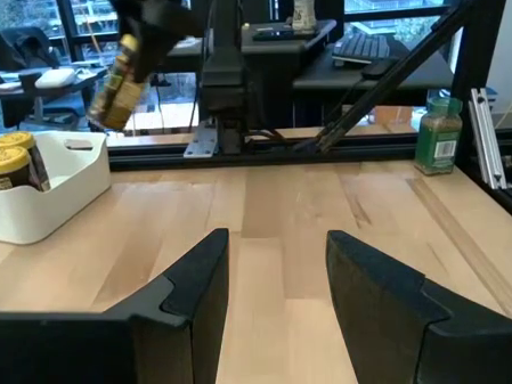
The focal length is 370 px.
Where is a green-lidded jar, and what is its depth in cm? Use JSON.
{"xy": [440, 128], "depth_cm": 51.6}
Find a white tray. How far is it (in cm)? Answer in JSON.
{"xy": [30, 212], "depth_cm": 44.2}
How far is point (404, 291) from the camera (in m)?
0.068
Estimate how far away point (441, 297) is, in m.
0.065
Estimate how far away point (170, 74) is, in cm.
100.4
